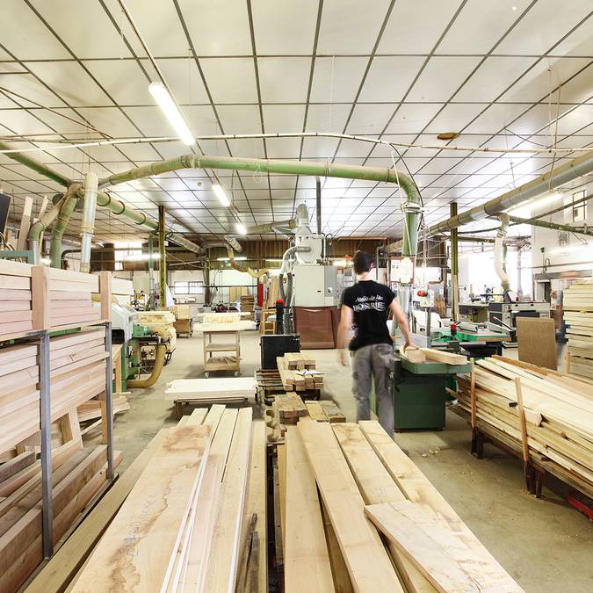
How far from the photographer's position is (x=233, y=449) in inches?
78.0

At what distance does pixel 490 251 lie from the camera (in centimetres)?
1630

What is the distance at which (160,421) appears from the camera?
391 centimetres

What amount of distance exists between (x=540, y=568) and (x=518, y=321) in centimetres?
434

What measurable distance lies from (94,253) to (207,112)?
1432cm

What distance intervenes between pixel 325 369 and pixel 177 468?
4.96 meters

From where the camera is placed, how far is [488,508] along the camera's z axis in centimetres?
232

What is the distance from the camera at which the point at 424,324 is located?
4.91 meters

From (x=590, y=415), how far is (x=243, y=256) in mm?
14678

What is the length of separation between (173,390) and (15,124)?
15.7ft

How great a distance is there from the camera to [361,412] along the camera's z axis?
2.94 m

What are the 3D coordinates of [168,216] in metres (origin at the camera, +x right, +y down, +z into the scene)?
(-4.23, -2.64, 10.92)

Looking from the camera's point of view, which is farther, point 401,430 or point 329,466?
point 401,430

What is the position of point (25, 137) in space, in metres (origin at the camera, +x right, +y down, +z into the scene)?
(-4.03, -2.36, 4.92)

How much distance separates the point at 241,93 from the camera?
171 inches

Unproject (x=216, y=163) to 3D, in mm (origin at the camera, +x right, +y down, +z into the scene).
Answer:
(-1361, -2258, 5641)

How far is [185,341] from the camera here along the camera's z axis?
33.2ft

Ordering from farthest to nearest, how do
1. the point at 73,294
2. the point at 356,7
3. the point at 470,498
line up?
the point at 356,7 > the point at 470,498 > the point at 73,294

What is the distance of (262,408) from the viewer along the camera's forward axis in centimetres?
423

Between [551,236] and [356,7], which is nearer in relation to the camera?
[356,7]

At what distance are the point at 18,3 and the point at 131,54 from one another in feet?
3.08

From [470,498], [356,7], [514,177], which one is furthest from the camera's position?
[514,177]

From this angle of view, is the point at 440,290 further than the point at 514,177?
Yes
